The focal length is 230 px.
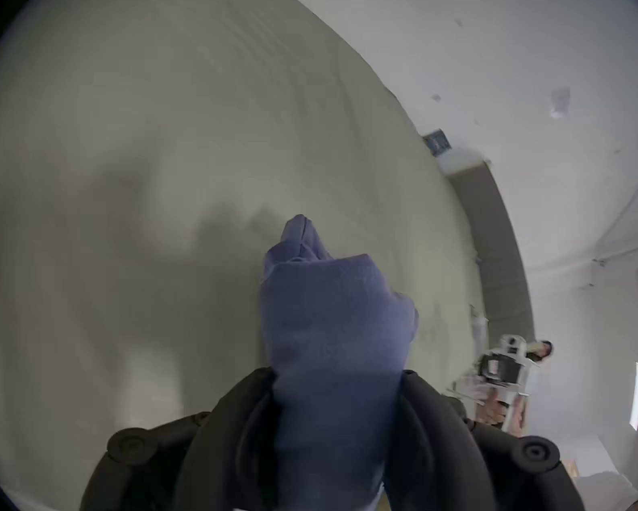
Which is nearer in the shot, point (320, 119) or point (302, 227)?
point (302, 227)

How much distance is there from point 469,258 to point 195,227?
114.8cm

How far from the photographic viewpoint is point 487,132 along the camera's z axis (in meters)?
1.003

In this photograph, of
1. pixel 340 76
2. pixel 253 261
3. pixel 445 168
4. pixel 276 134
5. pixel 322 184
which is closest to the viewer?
pixel 253 261

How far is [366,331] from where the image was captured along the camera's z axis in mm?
88

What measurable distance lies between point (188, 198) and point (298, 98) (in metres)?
0.207

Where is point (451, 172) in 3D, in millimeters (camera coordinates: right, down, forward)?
(899, -583, 1337)

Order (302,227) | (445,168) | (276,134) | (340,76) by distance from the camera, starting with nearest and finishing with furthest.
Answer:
(302,227)
(276,134)
(340,76)
(445,168)

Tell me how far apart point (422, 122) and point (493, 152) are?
0.600 metres

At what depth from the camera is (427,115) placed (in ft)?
3.246

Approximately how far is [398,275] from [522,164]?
176.5 cm

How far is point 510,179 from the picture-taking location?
131.9cm

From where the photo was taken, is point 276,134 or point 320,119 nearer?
point 276,134

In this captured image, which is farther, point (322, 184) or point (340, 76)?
point (340, 76)

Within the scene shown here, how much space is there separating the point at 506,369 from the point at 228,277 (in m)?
0.407

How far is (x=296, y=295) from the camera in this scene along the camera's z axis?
0.309ft

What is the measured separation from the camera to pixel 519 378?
23.3cm

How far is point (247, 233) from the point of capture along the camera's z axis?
159 mm

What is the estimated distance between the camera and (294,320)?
9.1cm

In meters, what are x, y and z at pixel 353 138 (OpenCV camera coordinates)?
(0.051, -0.187, 0.333)

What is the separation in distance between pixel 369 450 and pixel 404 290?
0.940 ft

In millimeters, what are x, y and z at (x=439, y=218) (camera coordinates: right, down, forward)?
(380, -122, 657)

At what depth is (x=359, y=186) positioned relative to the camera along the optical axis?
0.302 m
